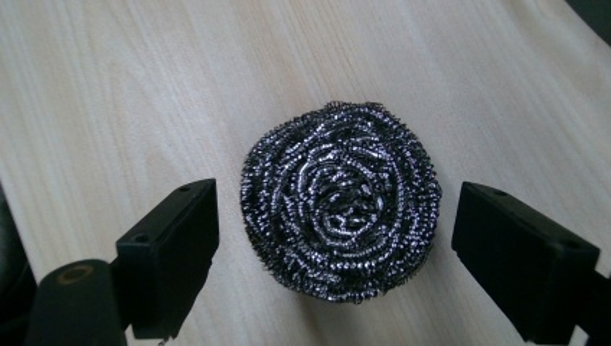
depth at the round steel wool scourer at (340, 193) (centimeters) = 8
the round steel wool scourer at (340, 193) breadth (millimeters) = 55
